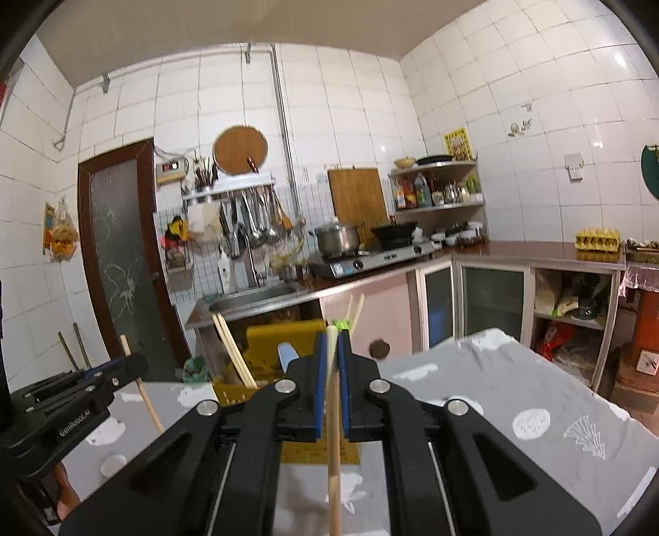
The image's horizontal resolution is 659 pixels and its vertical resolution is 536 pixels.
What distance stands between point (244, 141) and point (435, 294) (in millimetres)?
1561

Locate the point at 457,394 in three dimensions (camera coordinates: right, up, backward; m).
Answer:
(0.190, -0.185, -0.314)

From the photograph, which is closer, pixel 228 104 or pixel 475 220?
pixel 228 104

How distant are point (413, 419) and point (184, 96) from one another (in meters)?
2.033

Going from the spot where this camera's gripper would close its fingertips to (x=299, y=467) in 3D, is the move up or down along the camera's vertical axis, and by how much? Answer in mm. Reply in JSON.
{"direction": "down", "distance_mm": 205}

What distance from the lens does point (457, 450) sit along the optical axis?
0.051 metres

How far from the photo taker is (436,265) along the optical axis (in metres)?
1.429

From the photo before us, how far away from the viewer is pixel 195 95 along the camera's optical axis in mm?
1283

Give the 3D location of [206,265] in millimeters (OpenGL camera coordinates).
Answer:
(-775, 34, -1453)

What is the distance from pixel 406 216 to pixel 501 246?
2.659 feet

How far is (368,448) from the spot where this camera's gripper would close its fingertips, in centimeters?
23.1

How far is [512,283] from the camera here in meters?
1.101

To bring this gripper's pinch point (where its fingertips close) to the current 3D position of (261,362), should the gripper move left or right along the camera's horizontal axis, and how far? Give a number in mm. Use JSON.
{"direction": "left", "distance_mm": 91}

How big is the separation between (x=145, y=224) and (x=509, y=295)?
7.184 ft

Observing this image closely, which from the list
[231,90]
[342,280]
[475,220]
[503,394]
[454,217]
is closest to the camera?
[503,394]

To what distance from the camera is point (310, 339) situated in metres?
0.299

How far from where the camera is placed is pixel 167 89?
1186mm

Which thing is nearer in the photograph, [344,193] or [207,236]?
[207,236]

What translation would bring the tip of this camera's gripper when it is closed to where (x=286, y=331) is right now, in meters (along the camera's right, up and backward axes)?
(-0.055, -0.038, -0.172)

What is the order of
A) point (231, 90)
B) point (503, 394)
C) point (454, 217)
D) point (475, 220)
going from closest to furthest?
point (503, 394) < point (231, 90) < point (475, 220) < point (454, 217)

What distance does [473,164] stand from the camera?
163.9cm

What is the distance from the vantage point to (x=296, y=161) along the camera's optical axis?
5.336 ft

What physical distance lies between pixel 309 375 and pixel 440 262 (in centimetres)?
151.0

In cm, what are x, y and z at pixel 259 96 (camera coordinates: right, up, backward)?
(-51.1, 125.7, -147.1)

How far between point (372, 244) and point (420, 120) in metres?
1.437

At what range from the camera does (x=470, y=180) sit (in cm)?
170.0
